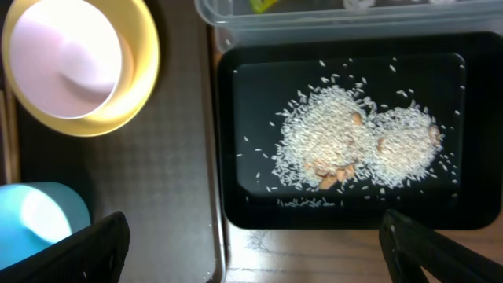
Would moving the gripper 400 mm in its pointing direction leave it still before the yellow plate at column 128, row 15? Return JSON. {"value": false}
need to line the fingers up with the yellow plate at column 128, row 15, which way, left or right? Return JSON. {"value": "left"}
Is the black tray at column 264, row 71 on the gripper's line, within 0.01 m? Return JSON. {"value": false}
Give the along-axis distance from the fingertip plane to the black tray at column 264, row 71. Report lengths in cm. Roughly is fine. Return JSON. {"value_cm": 22}
